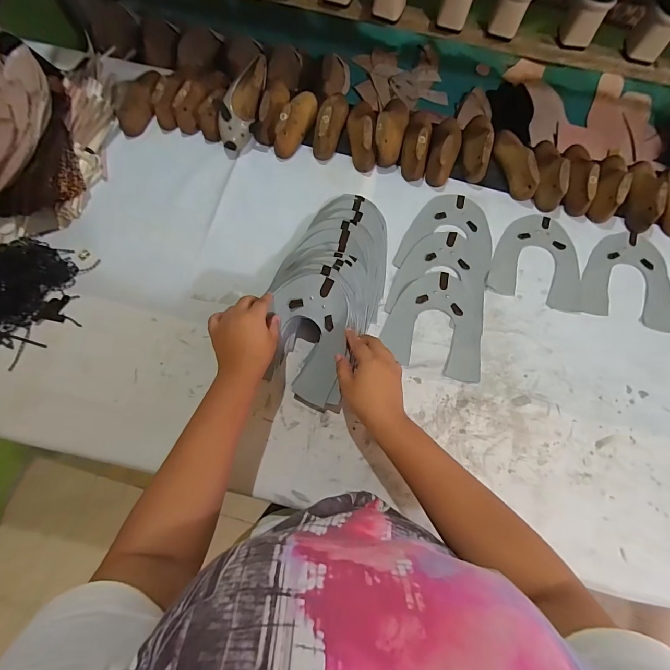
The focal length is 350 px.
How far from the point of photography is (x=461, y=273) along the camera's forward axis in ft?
1.837

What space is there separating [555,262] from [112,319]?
2.343ft

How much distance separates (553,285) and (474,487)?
38.3cm

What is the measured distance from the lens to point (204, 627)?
0.166 m

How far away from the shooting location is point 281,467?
1.557ft

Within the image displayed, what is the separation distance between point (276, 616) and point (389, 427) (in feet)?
0.756

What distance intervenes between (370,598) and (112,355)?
49.3 cm

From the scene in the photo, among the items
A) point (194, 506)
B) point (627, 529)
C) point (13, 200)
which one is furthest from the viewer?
point (13, 200)

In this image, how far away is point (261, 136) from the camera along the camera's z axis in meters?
0.601

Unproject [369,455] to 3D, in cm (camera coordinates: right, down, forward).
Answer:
(4.8, 16.9, 48.4)

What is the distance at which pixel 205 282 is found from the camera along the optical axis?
546 mm

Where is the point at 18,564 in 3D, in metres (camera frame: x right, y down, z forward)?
(-1.037, 0.752, 1.129)

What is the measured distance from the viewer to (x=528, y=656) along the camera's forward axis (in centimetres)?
16.4

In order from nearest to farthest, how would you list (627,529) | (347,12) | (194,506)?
(194,506) < (627,529) < (347,12)

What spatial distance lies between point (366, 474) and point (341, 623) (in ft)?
1.027

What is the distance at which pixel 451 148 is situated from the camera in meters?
0.568

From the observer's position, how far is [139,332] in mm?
522

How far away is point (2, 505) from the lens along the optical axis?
46.41 inches

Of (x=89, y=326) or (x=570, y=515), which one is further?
(x=89, y=326)

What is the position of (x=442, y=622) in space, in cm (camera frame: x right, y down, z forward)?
(5.4, 14.5, 17.3)

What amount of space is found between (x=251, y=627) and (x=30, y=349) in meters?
0.552

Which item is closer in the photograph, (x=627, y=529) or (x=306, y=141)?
(x=627, y=529)
